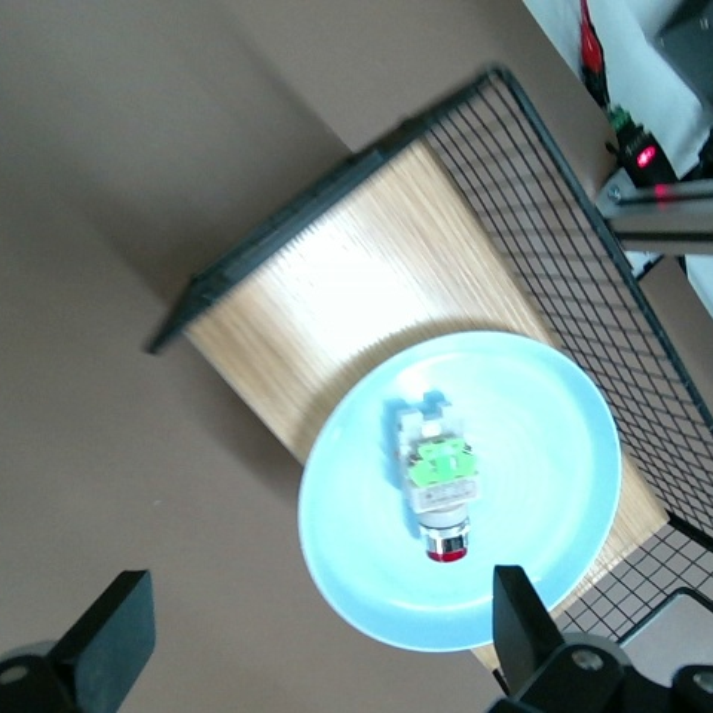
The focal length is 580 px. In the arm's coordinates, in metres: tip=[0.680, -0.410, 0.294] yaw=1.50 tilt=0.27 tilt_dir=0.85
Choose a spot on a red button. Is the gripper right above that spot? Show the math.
Red button: pixel (440, 482)
Spot straight below the gripper: (283, 418)
Offset right in the image ≈ 0.074 m
Offset up in the image ≈ -0.030 m
Image right, in the arm's axes = (cos(yaw), sin(yaw)) = (cos(1.50), sin(1.50)) = (0.071, 0.997)
Image up, in the arm's axes = (-sin(yaw), cos(yaw)) = (-0.997, 0.071)
Move = offset right × image right + offset up × image up = 0.074 × (0.071, 0.997) + (-0.030) × (-0.997, 0.071) = (0.035, 0.072) m
New position = tip + move = (0.680, -0.410) + (0.035, 0.072) = (0.715, -0.338) m
Length of the move = √(0.035² + 0.072²) = 0.080 m
Lined up (within 0.02 m)? 0.080 ≥ 0.02, so no
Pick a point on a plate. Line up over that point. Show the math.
Plate: pixel (536, 447)
Spot straight below the gripper: (283, 418)
Offset right in the image ≈ 0.144 m
Offset up in the image ≈ -0.031 m
Image right, in the arm's axes = (cos(yaw), sin(yaw)) = (cos(1.50), sin(1.50)) = (0.071, 0.997)
Image up, in the arm's axes = (-sin(yaw), cos(yaw)) = (-0.997, 0.071)
Move = offset right × image right + offset up × image up = 0.144 × (0.071, 0.997) + (-0.031) × (-0.997, 0.071) = (0.041, 0.141) m
New position = tip + move = (0.680, -0.410) + (0.041, 0.141) = (0.721, -0.269) m
Length of the move = √(0.041² + 0.141²) = 0.147 m
Lined up before the move (within 0.02 m)? 0.147 ≥ 0.02, so no
